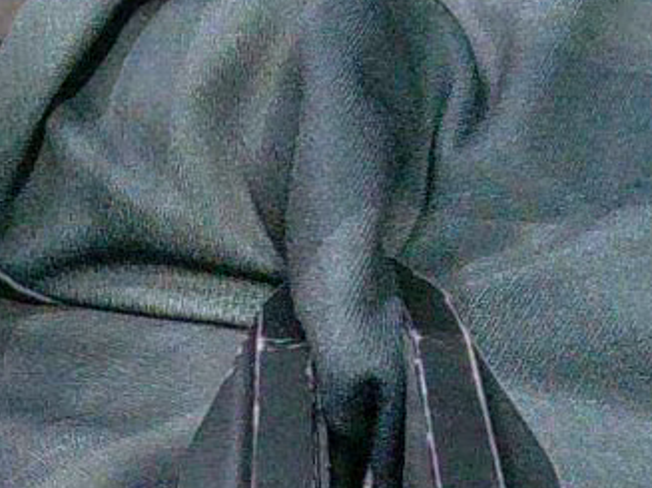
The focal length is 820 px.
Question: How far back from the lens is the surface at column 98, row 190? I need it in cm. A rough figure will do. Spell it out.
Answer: Twelve centimetres

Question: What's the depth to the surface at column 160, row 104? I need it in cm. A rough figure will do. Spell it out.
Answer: Twelve centimetres

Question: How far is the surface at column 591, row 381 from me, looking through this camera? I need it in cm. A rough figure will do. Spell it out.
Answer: Ten centimetres

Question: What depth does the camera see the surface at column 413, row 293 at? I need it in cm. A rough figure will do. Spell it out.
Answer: Nine centimetres

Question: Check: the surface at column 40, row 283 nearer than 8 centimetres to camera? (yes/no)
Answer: No

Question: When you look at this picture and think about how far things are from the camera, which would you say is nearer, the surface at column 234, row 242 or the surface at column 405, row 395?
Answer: The surface at column 405, row 395

